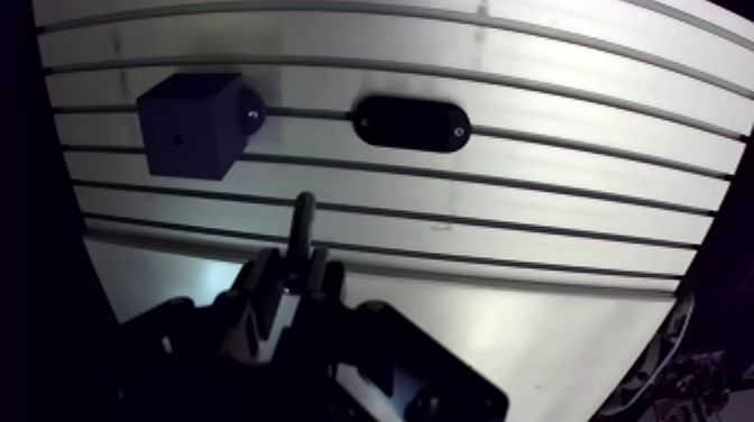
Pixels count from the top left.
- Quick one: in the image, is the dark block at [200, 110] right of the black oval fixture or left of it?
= left
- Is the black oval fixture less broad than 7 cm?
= Yes.
